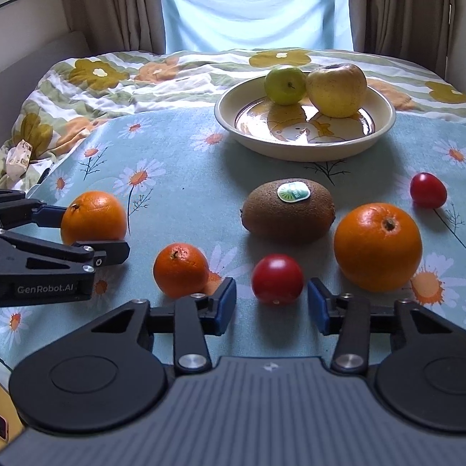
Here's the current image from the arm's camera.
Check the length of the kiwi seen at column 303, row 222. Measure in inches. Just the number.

2.6

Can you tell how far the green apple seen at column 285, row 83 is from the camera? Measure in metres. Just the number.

0.292

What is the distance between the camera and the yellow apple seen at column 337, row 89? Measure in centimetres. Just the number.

25.4

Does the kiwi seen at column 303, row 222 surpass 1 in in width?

Yes

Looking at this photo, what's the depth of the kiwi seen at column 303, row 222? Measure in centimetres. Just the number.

17.4

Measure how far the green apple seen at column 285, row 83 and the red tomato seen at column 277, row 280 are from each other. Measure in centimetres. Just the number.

25.0

